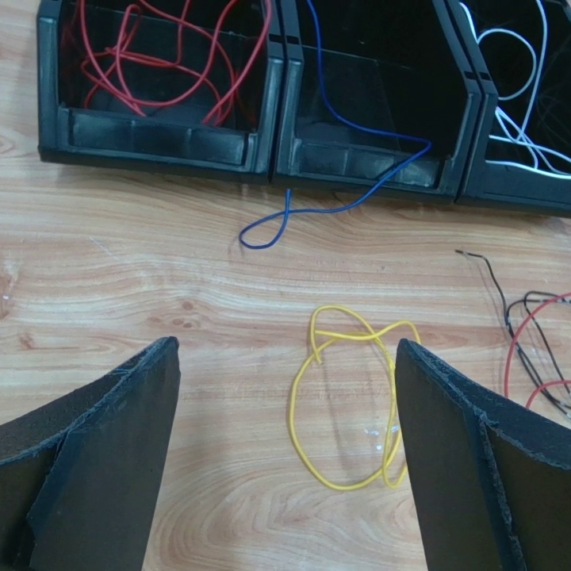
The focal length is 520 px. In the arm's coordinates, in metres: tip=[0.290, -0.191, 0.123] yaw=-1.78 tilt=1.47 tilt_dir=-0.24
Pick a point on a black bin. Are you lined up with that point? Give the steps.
Black bin: at (100, 136)
Where the gripper would land, going straight down: (224, 459)
Offset right in the picture ≈ -0.084 m
Offset up in the picture ≈ 0.145 m
Picture right, in the arm's axes = (cos(yaw), sin(yaw)) = (cos(-1.78), sin(-1.78)) = (-0.208, -0.978)
Picture up, in the arm's axes = (-sin(yaw), cos(yaw)) = (0.978, -0.208)
Move = offset right × picture right + offset up × picture up = -0.084 × (-0.208, -0.978) + 0.145 × (0.978, -0.208) = (0.159, 0.052) m
New position = tip + move = (0.290, -0.191) + (0.159, 0.052) = (0.449, -0.139) m
Distance to move = √(0.159² + 0.052²) = 0.167 m
Lined up (within 0.02 m)? 0.167 ≥ 0.02, so no
